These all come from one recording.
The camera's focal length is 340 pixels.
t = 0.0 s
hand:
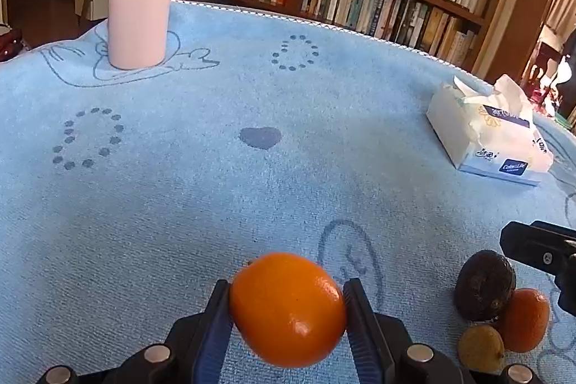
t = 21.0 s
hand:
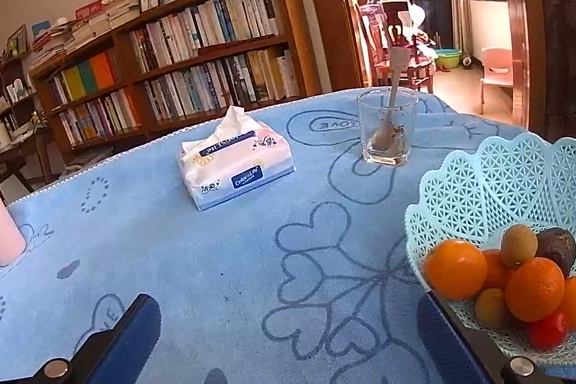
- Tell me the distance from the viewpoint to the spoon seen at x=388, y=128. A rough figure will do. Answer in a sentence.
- From the lens, the spoon seen at x=388, y=128 is about 367 mm away.
